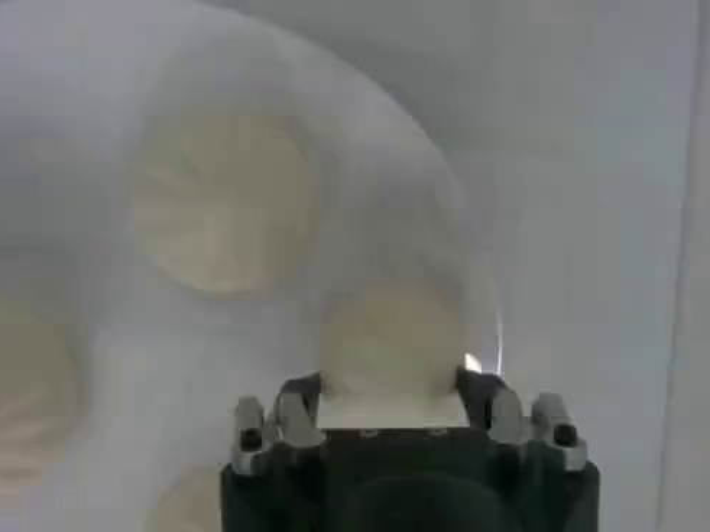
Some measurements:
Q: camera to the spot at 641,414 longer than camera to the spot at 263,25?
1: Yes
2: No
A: 1: Yes
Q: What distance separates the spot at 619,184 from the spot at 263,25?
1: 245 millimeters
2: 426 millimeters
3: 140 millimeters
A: 1: 245 millimeters
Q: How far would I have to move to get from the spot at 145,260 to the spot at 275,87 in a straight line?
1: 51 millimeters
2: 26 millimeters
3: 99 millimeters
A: 3: 99 millimeters
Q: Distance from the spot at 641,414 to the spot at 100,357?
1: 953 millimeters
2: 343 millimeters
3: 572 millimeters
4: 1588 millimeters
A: 2: 343 millimeters
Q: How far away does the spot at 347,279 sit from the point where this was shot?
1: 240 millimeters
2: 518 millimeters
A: 1: 240 millimeters
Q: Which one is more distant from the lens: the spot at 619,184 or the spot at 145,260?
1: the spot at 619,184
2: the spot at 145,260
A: 1: the spot at 619,184
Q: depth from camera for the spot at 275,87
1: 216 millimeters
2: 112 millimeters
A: 1: 216 millimeters
